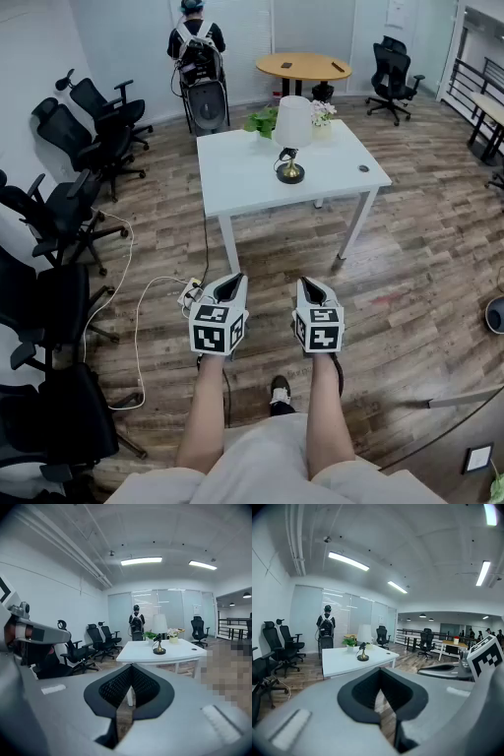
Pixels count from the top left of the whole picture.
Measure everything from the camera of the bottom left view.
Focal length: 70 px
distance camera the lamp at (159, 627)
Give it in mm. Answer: 573 millimetres
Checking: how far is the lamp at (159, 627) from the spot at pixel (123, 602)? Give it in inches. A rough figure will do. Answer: 105 inches
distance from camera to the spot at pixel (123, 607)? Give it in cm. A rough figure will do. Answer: 299 centimetres
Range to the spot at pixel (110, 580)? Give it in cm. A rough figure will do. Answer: 297 centimetres
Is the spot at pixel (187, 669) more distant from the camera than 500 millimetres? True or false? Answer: True
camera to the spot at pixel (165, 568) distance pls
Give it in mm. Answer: 2351 millimetres
